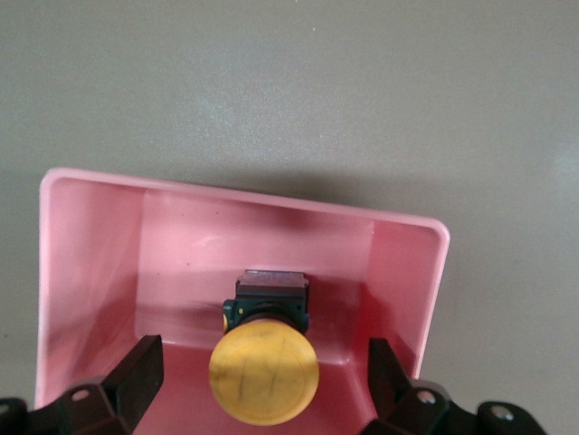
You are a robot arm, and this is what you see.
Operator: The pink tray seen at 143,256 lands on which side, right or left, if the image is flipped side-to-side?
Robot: right
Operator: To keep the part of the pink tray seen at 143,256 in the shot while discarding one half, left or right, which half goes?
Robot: right
